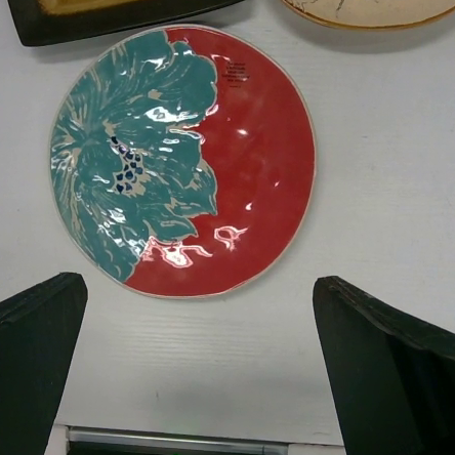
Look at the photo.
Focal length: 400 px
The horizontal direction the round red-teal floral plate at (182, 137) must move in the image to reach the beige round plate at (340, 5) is right.
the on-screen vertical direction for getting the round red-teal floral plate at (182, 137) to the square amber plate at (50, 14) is up
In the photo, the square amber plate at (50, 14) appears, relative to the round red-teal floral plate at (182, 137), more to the left.
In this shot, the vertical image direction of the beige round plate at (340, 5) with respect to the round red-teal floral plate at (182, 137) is up.
